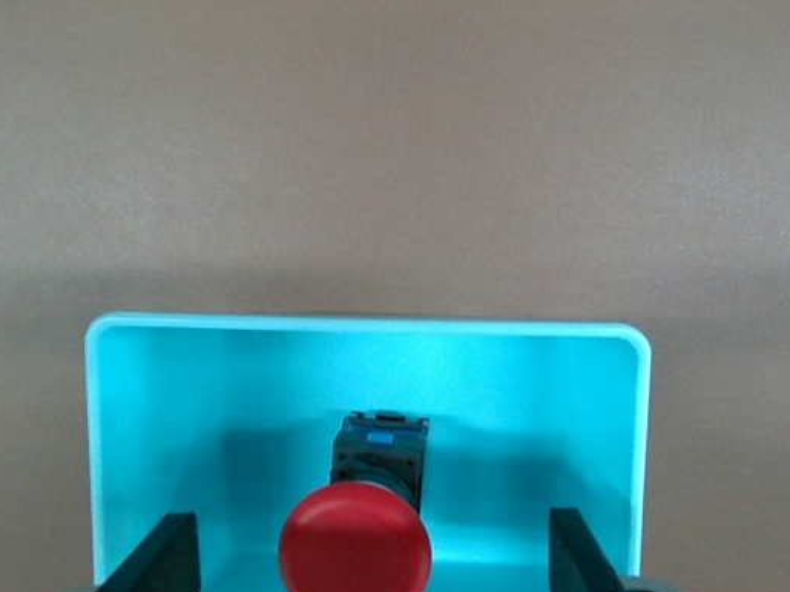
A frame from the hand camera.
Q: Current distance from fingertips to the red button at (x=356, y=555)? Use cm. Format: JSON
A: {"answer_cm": 1.7}
